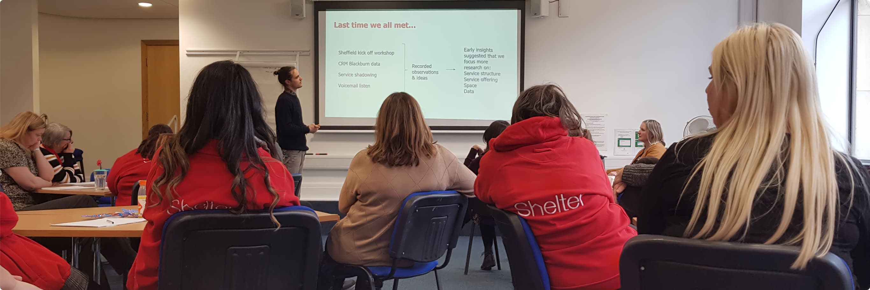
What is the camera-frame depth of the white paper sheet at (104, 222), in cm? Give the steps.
Opposite edges: (52, 226), (144, 218)
Real size across the view ≈ 33.9 cm
Size in pixels = √((144 − 52)² + (226 − 218)²) = 92 px
Focal length ≈ 520 px
Depth = focal length × real size ÷ size in pixels = 520 × 33.9 ÷ 92 = 191.6 cm
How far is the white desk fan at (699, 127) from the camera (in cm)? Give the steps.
Opposite edges: (683, 133), (715, 125)
Real size across the view ≈ 31.0 cm
Size in pixels = √((715 − 683)² + (133 − 125)²) = 33 px
Depth = focal length × real size ÷ size in pixels = 520 × 31.0 ÷ 33 = 488.5 cm
